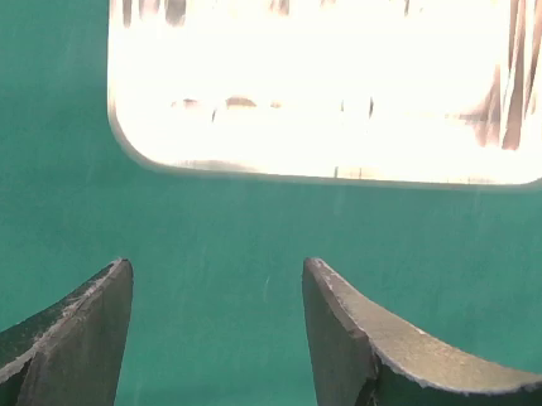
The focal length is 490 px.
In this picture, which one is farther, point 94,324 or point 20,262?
point 20,262

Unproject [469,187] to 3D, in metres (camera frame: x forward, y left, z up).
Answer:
(0.268, -0.106, 0.009)

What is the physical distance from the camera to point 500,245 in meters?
0.278

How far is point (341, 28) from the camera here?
0.801ft

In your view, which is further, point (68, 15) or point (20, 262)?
point (20, 262)

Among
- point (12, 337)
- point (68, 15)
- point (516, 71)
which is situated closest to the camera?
point (12, 337)

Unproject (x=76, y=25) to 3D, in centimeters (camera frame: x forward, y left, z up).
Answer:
(23.3, 9.6, 8.7)

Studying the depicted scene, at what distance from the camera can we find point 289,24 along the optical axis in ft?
0.792

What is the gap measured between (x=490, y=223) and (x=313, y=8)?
15.0 cm

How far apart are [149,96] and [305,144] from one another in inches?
3.26

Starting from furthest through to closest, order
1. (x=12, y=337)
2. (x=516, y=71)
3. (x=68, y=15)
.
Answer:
(x=516, y=71)
(x=68, y=15)
(x=12, y=337)

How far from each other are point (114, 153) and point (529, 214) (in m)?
0.226

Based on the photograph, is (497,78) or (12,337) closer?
(12,337)

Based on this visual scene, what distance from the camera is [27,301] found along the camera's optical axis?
0.263 metres

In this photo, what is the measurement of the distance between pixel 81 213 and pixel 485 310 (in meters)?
0.230

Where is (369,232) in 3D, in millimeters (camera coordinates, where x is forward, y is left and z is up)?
(270, -53, -16)

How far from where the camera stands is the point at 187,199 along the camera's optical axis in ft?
0.846

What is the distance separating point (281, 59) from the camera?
0.245 meters

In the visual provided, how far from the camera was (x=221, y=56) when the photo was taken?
0.794 feet

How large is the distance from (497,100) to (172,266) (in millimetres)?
193

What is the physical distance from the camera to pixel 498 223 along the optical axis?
27.5 centimetres

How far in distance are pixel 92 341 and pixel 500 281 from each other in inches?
9.66

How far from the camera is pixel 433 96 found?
25.6 cm
